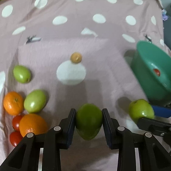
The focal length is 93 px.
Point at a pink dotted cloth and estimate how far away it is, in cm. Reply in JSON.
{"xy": [105, 59], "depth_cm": 22.6}
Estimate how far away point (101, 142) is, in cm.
14.0
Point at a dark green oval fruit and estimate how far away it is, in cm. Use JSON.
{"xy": [88, 124], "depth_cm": 9.4}
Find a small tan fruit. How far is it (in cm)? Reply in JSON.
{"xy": [76, 57], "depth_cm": 20.9}
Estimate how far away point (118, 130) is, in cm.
7.4
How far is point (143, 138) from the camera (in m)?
0.062
